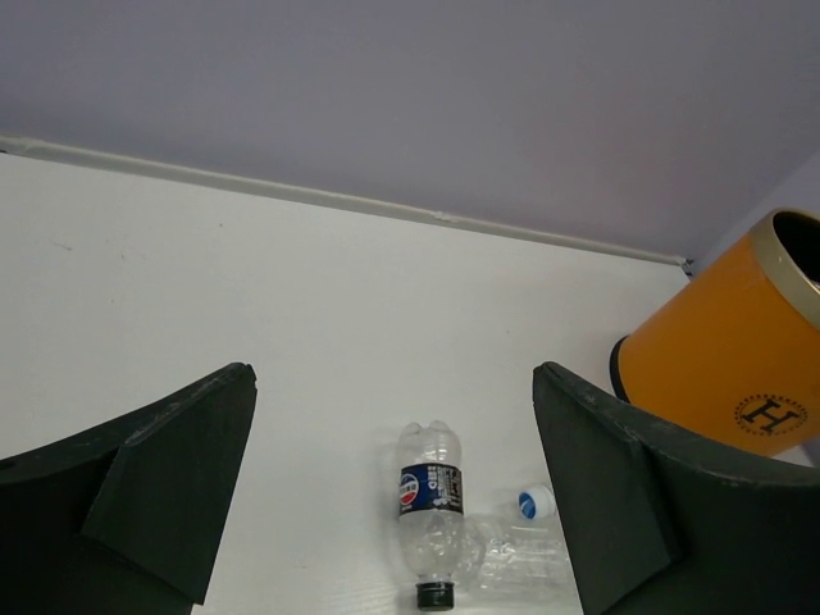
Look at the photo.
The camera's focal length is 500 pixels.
left or right of the jaws: the cap at pixel (x=437, y=596)
Right.
How far am I from the bottle at pixel (x=431, y=509), measured at the fingertips?
307 mm.
